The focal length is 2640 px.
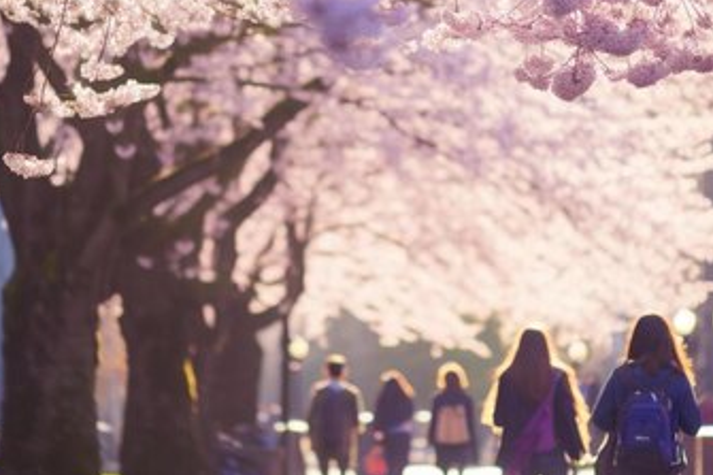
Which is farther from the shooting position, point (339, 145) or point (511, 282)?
point (511, 282)

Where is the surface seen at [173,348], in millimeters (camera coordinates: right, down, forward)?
(-2208, 1335, 31827)

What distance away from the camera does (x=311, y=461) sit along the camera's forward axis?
249 ft

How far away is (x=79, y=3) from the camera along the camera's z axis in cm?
1602

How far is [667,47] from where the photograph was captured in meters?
14.6

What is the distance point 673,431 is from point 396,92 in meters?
16.6

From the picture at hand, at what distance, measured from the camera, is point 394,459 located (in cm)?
4457

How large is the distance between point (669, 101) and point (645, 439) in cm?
1775

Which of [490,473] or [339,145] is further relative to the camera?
[490,473]

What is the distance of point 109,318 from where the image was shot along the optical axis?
69.1m

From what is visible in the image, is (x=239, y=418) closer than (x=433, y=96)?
No

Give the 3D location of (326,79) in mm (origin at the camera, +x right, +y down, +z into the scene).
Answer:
(-336, -1778, 29733)

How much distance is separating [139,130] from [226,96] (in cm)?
390

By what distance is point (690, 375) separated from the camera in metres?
17.0

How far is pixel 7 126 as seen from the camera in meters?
24.4

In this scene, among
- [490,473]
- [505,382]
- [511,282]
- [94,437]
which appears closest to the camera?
[505,382]

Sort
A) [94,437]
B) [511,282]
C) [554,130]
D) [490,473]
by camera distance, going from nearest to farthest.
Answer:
[94,437] → [554,130] → [511,282] → [490,473]

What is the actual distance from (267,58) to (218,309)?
12.1 meters

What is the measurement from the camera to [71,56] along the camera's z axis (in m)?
28.5

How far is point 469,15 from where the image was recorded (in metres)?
14.2

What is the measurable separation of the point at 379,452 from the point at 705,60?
3929 centimetres

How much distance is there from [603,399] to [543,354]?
3113mm

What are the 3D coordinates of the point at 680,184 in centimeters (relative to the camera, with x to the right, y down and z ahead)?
(485, -80, 3961)
